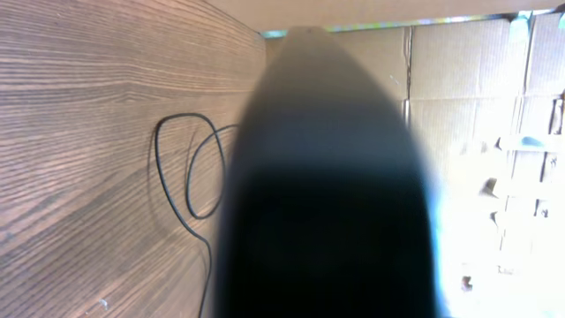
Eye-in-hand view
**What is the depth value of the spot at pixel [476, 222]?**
35.2 inches

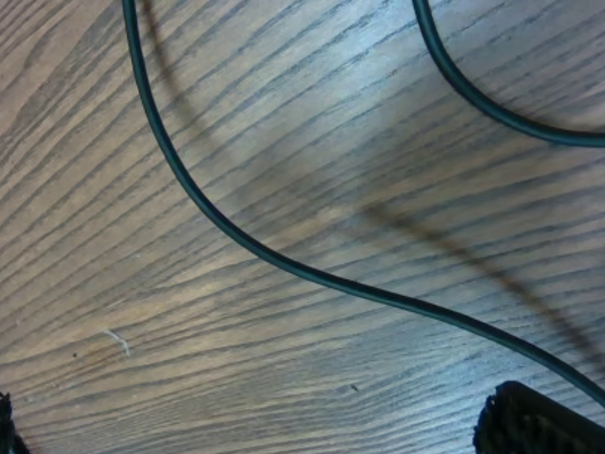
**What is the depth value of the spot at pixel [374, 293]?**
6.4 inches

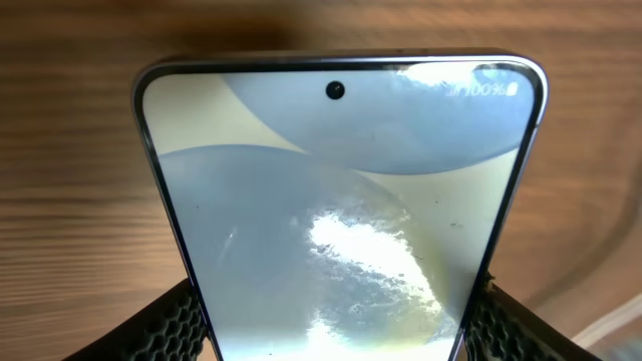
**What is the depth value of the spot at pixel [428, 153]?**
2.5 inches

